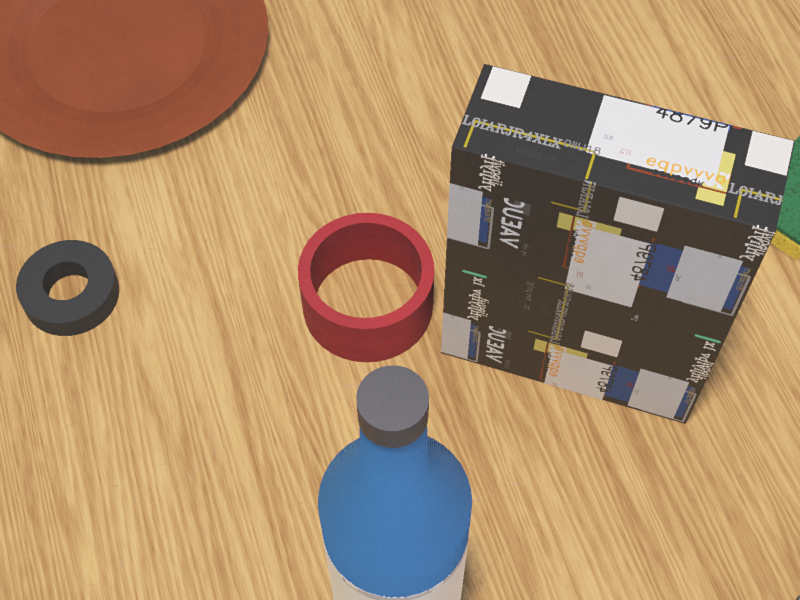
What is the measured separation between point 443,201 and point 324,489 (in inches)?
14.52

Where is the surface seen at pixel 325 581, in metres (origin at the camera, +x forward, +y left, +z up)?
(0.773, 0.047, -0.177)

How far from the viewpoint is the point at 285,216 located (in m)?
0.914

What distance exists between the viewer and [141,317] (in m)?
0.871

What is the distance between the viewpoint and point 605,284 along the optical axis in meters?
0.715

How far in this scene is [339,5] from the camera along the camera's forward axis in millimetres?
1020

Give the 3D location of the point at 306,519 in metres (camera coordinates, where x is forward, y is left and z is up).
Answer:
(0.794, 0.060, -0.142)

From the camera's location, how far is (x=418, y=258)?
846 mm

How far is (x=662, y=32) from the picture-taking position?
3.292 ft

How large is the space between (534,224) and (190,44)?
426 millimetres

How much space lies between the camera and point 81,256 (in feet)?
2.868

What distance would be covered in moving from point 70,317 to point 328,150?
235 millimetres

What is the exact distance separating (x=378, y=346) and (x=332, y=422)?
0.060 m

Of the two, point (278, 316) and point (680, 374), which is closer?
point (680, 374)

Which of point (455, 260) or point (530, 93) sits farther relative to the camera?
point (455, 260)

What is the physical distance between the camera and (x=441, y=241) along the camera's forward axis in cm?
90.2

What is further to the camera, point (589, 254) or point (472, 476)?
point (472, 476)

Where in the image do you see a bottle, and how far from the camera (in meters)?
(395, 500), 0.555 meters
